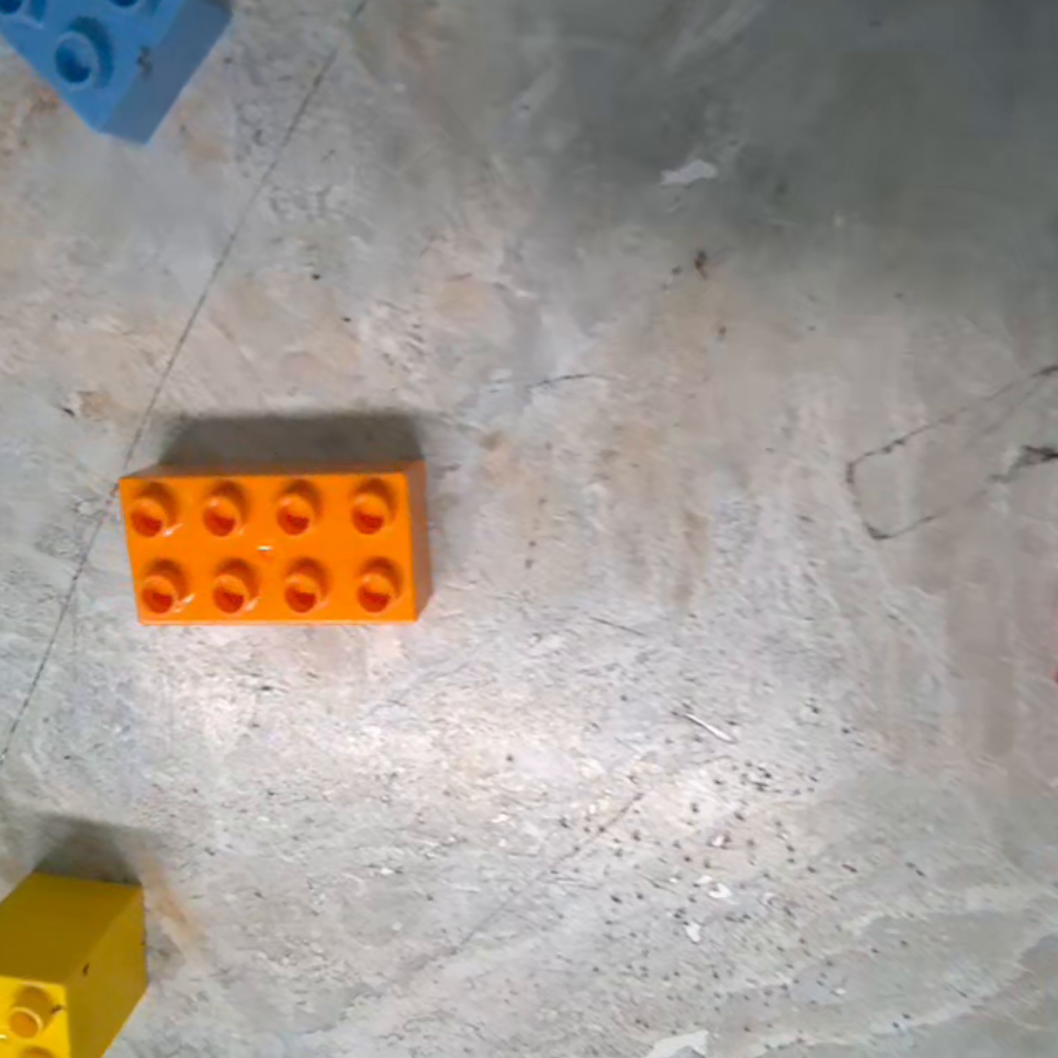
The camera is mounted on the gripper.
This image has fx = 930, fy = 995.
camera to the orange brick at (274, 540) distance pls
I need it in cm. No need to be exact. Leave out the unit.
20
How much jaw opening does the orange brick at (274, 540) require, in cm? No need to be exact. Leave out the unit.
3
